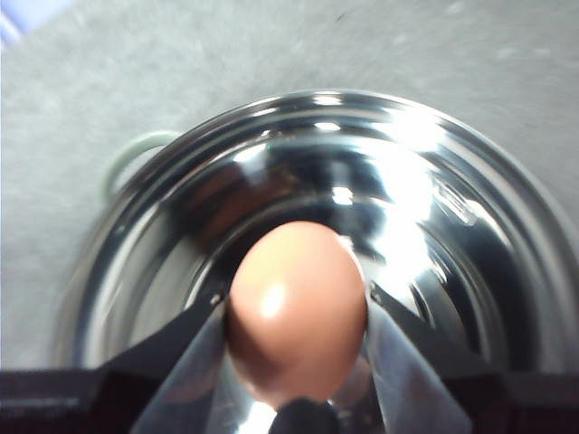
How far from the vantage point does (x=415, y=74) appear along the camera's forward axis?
1.304ft

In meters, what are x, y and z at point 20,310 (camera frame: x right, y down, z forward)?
(-0.240, 0.083, 0.356)

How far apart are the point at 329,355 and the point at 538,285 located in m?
0.112

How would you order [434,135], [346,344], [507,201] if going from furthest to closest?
1. [434,135]
2. [507,201]
3. [346,344]

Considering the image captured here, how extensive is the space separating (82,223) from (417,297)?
31.0cm

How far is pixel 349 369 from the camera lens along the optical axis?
11.7cm

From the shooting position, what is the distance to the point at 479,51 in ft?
1.302

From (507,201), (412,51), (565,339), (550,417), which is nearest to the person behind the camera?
(550,417)

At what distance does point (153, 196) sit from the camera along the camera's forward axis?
0.242 m

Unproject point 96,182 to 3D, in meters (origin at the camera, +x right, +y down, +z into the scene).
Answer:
(-0.199, -0.033, 0.408)

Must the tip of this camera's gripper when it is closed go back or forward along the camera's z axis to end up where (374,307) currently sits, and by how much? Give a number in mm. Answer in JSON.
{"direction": "back", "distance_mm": 20}

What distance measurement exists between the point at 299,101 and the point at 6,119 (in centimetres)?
41.9

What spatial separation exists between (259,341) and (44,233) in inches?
14.29

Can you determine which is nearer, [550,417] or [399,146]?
[550,417]

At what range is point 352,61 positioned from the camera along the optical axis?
0.421m

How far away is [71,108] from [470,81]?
42.5 cm

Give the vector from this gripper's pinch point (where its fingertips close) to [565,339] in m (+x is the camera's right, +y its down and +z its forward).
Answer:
(0.106, 0.023, 0.027)

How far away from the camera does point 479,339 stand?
215mm

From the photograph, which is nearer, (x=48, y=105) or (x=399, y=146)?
(x=399, y=146)

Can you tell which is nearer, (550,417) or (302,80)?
(550,417)

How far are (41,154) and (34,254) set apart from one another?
0.122m

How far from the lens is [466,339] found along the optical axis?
0.743 feet

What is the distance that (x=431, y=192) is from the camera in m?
0.211

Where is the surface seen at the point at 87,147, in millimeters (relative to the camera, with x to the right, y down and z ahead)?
(-220, -72, 432)

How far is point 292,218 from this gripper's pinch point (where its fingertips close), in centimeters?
15.2

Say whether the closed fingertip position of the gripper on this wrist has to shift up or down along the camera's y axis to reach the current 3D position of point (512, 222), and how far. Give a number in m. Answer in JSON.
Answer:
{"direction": "up", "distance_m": 0.023}

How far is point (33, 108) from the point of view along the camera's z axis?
474 mm
